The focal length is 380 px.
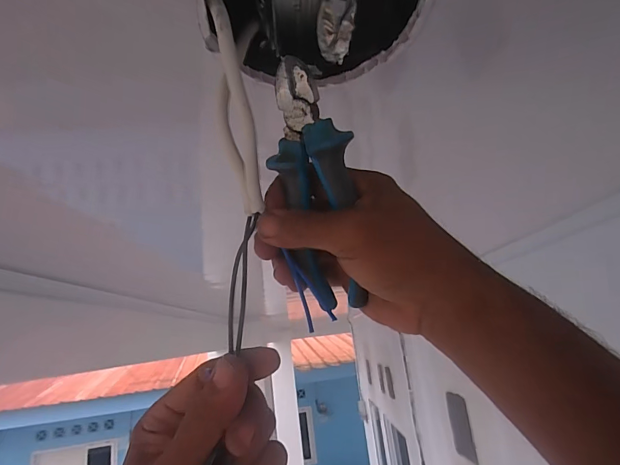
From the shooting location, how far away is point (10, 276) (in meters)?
0.948

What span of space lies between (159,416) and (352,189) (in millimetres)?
167

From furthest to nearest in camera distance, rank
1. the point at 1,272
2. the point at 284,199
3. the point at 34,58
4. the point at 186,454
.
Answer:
the point at 34,58 → the point at 1,272 → the point at 284,199 → the point at 186,454

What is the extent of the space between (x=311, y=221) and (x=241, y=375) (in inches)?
3.53

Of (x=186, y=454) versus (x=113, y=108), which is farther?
(x=113, y=108)

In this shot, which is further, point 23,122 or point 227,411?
point 23,122

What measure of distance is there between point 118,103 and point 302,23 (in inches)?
44.57

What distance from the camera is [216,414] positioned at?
193mm

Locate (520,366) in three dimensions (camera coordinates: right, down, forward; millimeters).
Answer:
(101, 64, 185)

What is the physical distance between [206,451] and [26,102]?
3.983ft

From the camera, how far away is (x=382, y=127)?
1215mm

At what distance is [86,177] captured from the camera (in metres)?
1.098

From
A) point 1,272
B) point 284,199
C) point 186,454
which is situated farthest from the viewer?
point 1,272

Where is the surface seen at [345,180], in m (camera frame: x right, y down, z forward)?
(0.021, -0.030, 0.226)

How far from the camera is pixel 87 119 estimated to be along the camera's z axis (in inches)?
45.73

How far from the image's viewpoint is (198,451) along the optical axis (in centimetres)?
18.5

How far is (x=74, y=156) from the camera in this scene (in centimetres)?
111.0

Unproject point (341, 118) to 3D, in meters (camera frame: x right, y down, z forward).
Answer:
(0.096, -0.344, 1.163)

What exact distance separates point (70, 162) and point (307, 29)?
1.050 m

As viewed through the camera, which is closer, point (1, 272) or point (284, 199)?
point (284, 199)

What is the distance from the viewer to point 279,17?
0.908 ft

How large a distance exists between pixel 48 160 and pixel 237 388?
1.154 m

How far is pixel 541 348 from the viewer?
0.178m
